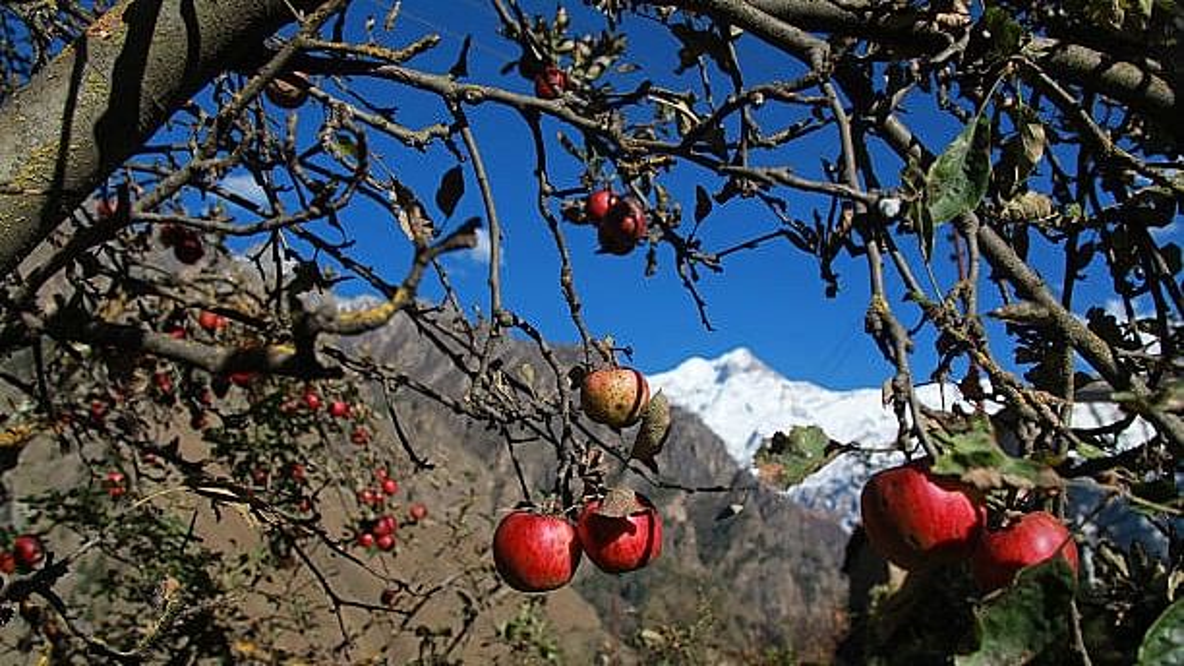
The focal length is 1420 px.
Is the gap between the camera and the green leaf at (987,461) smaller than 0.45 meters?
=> No
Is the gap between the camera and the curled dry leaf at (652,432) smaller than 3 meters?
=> Yes
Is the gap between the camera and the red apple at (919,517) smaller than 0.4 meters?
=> No
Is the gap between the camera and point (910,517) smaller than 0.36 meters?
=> No
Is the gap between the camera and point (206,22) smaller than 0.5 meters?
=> No
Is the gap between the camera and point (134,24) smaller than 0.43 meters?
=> No
